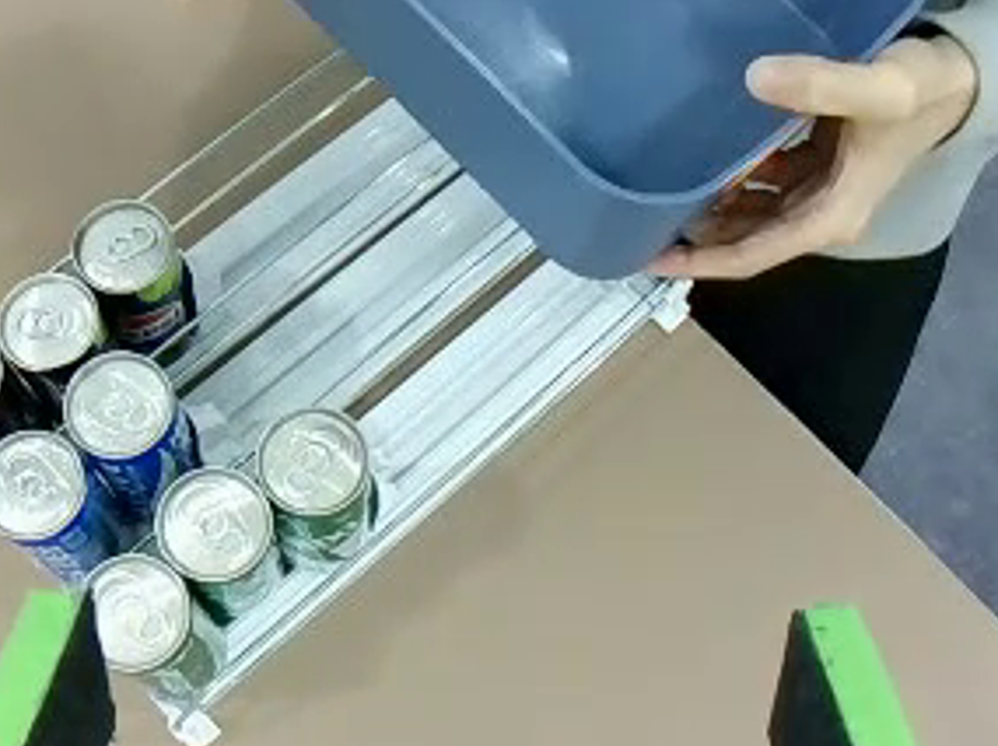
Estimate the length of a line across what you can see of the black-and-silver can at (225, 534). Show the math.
True size ≈ 5.0 cm
Opposite edges: (180, 571), (267, 501)
Size in the image = √((267 - 180)² + (571 - 501)²) = 112 px
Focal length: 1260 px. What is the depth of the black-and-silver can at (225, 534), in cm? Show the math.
Depth = focal length × true size / size in the image = 1260 × 5.0 / 112 = 56.2 cm
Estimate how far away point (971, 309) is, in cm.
174.7
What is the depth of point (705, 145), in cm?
54.3
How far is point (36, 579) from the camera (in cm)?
66.9
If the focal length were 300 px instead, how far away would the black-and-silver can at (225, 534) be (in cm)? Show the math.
Depth = focal length × true size / size in the image = 300 × 5.0 / 112 = 13.4 cm
